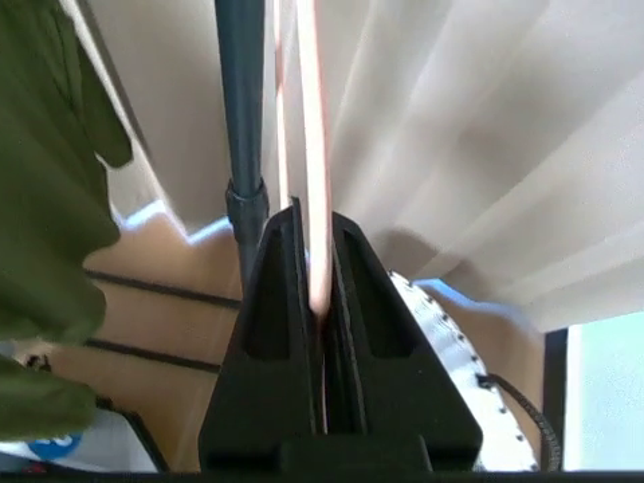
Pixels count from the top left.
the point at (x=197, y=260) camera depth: 1033 millimetres.
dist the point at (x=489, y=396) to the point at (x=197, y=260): 684 millimetres.
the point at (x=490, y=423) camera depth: 663 millimetres.
